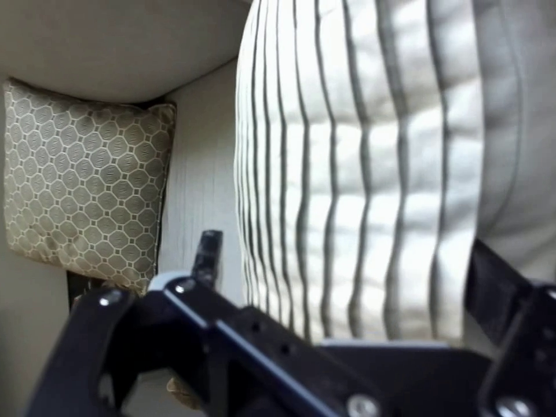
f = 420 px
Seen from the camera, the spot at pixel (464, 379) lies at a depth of 0.09 m.
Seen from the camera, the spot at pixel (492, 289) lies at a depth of 0.14 m.
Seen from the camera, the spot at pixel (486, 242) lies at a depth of 0.16 m.
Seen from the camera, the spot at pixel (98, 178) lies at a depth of 0.87 m.
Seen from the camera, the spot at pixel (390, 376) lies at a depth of 0.09 m.
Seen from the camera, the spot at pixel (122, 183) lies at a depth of 0.89 m.
